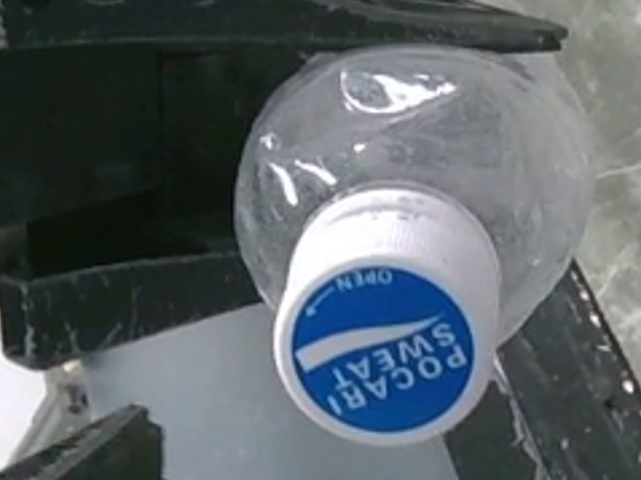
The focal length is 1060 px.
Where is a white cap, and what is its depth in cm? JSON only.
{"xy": [387, 317], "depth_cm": 13.7}
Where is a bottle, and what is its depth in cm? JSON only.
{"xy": [344, 231], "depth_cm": 14.3}
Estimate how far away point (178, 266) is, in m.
0.235
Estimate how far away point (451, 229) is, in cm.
14.8
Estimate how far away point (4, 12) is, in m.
0.196
